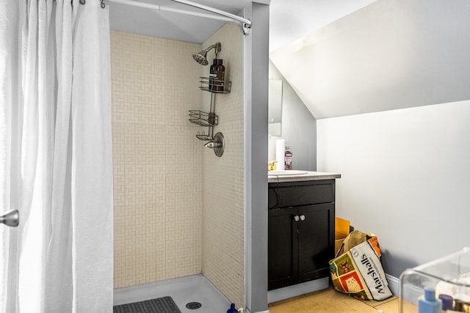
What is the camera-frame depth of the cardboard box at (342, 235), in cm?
306.6
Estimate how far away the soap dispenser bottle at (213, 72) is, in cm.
235.9
